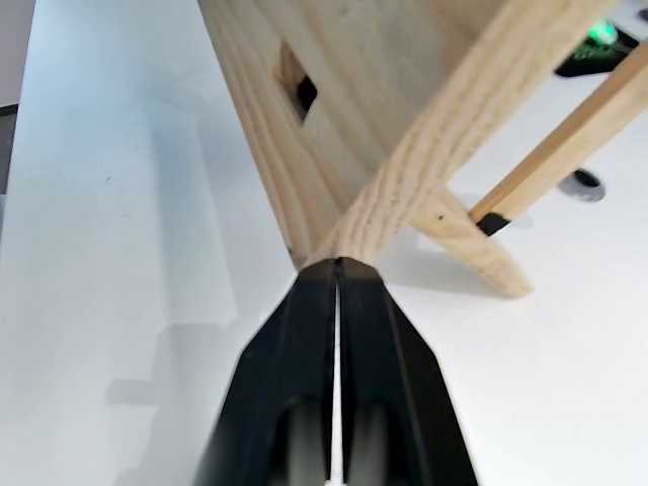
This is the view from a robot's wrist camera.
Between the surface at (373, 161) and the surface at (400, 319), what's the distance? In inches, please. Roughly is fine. I get 2 in.
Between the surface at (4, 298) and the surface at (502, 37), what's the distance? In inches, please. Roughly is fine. I get 14 in.
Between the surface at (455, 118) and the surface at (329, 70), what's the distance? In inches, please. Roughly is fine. I get 2 in.
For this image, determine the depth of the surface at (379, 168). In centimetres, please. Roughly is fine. Somewhere near 9 cm.
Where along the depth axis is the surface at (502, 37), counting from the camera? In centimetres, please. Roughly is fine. That's 7 cm.
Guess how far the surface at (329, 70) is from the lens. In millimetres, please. I'd say 101 mm.
